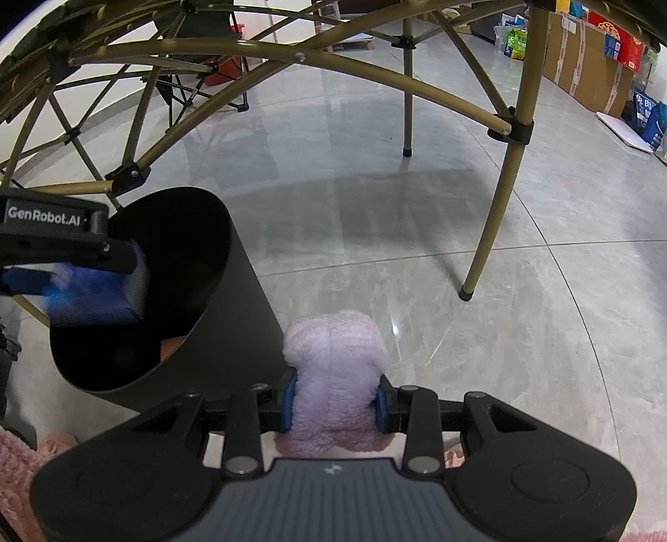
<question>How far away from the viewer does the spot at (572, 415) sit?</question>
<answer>14.6 inches.</answer>
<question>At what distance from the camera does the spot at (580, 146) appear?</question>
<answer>30.1 inches.</answer>
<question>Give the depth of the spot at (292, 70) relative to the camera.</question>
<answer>48.2 inches.</answer>
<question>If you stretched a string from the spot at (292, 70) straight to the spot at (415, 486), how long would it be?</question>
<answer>66.5 inches.</answer>
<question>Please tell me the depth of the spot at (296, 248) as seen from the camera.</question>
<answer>23.1 inches.</answer>
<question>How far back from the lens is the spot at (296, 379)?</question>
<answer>4.6 inches.</answer>
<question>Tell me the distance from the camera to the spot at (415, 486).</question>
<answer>2.0 inches.</answer>
